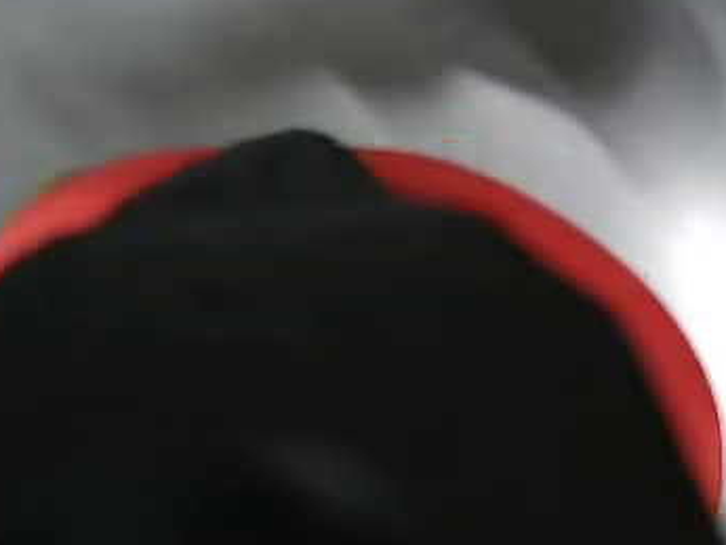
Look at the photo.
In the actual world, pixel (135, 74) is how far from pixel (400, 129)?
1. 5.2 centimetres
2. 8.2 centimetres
1
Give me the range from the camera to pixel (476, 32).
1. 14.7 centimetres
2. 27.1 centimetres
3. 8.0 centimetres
1
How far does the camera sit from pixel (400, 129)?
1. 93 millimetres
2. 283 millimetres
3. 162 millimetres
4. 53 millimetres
3
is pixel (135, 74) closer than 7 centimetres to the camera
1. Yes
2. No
2
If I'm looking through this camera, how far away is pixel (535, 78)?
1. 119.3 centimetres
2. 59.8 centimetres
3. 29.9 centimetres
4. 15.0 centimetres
4
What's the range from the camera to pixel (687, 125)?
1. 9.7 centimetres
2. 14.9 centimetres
2
